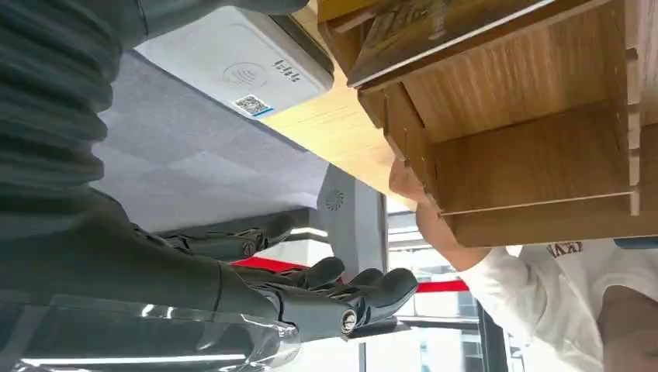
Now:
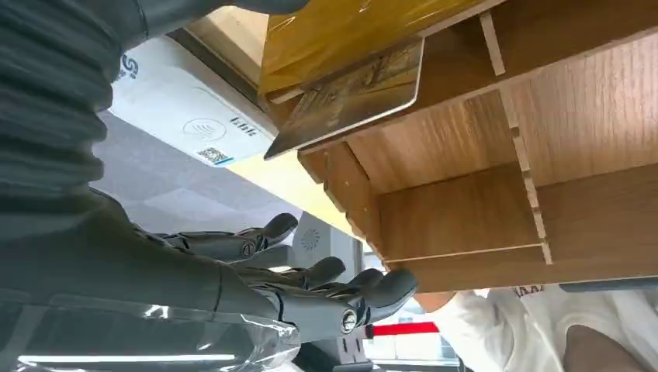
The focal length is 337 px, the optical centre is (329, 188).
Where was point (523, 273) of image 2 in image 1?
[599, 226]
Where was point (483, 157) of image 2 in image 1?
[560, 97]
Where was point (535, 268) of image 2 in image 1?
[615, 220]
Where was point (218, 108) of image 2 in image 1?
[261, 49]
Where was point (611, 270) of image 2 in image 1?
out of view
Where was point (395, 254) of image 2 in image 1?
[454, 206]
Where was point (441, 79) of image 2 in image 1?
out of view
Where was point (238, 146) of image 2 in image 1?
[280, 94]
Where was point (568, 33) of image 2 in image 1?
out of view
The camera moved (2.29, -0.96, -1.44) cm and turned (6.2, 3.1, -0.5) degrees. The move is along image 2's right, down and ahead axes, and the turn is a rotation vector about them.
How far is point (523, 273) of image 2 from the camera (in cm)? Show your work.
Match in image 1: (599, 226)
Lens distortion: small
Without the rotation = (599, 226) rotated by (-6.2, -3.1, 0.5) degrees = (574, 263)
Parallax in x = 574 - 523 = 51 px
Pixels from centre = 574 - 329 = 245 px
Depth = (focal length × move right - pixels from centre × move ahead) / parallax = (337 × 2.29 - 245 × (-1.44)) / 51 = (771.73 - (-352.8)) / 51 = 1124.53 / 51 = 22.0 cm
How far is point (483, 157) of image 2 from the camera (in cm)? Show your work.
Match in image 1: (560, 97)
Lens distortion: small
Without the rotation = (560, 97) rotated by (-6.2, -3.1, 0.5) degrees = (530, 139)
Parallax in x = 530 - 483 = 47 px
Pixels from centre = 530 - 329 = 201 px
Depth = (focal length × move right - pixels from centre × move ahead) / parallax = (337 × 2.29 - 201 × (-1.44)) / 47 = (771.73 - (-289.44)) / 47 = 1061.17 / 47 = 22.6 cm
